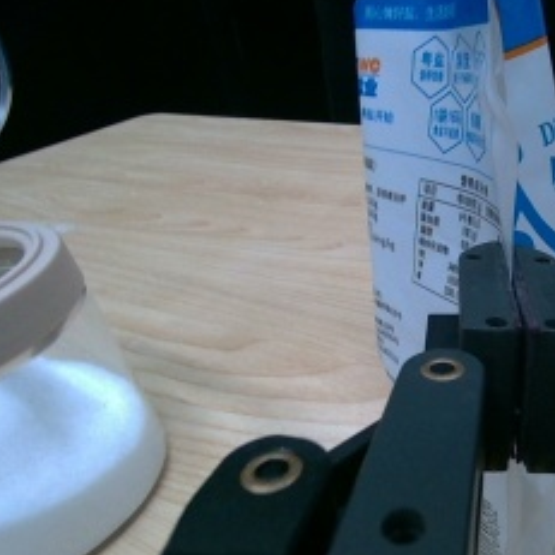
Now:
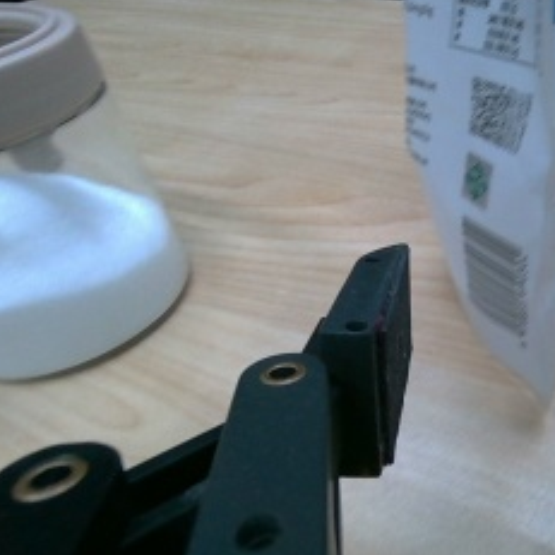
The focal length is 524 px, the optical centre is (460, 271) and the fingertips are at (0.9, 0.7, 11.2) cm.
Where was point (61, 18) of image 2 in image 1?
[45, 238]
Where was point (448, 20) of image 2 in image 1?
[410, 257]
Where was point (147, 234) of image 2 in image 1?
[120, 432]
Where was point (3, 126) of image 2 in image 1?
out of view
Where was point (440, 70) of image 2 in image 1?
[404, 302]
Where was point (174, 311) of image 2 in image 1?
[141, 512]
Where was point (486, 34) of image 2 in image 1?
[446, 280]
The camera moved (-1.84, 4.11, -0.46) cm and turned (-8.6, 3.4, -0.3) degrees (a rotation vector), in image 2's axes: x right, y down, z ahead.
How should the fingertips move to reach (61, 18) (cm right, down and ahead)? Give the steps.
Same point in image 1: (45, 238)
Lens distortion: small
Without the rotation = (45, 238) rotated by (8.6, -3.4, 0.3) degrees = (-18, 151)
Shift in y = 151 - 18 = 133 px
Pixels from centre = 151 - 271 = -120 px
Depth = (focal length * move down - pixels from centre * move ahead) / shift = (524 * 4.11 - (-120) * (-0.46)) / 133 = (2153.64 - 55.2) / 133 = 2098.44 / 133 = 15.8 cm
Right of the camera ≈ -12.2 cm
Down from the camera ≈ -7.7 cm
From the fingertips = (right, down, depth) - fingertips = (-12.2, -7.7, 15.8) - (0.9, 0.7, 11.2) = (-13.1, -8.4, 4.6) cm
Between the fingers? no
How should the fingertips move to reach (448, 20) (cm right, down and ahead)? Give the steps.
Same point in image 1: (410, 257)
Lens distortion: small
Without the rotation = (410, 257) rotated by (8.6, -3.4, 0.3) degrees = (378, 177)
Shift in y = 177 - 20 = 157 px
Pixels from centre = 177 - 271 = -94 px
Depth = (focal length * move down - pixels from centre * move ahead) / shift = (524 * 4.11 - (-94) * (-0.46)) / 157 = (2153.64 - 43.24) / 157 = 2110.4 / 157 = 13.4 cm
Right of the camera = (x - centre x) * depth / focal length = (448 - 460) * 13.4 / 524 = -0.3 cm
Down from the camera = (y - centre y) * depth / focal length = (20 - 271) * 13.4 / 524 = -6.4 cm
From the fingertips = (right, down, depth) - fingertips = (-0.3, -6.4, 13.4) - (0.9, 0.7, 11.2) = (-1.2, -7.1, 2.2) cm
Between the fingers? no
